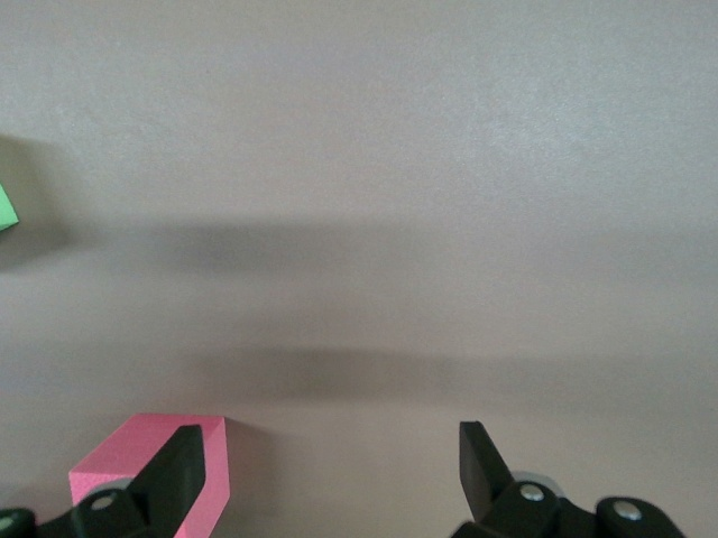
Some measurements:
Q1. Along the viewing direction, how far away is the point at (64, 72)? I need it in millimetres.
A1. Estimated at 238 mm.

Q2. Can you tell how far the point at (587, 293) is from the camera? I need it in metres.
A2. Estimated at 0.244 m.

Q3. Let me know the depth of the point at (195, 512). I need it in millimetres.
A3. 237 mm.

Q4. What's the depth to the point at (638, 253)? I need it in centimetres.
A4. Its depth is about 23.7 cm.

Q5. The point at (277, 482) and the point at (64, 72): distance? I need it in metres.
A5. Best guess: 0.275 m.

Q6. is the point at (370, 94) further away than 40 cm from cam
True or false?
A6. False.

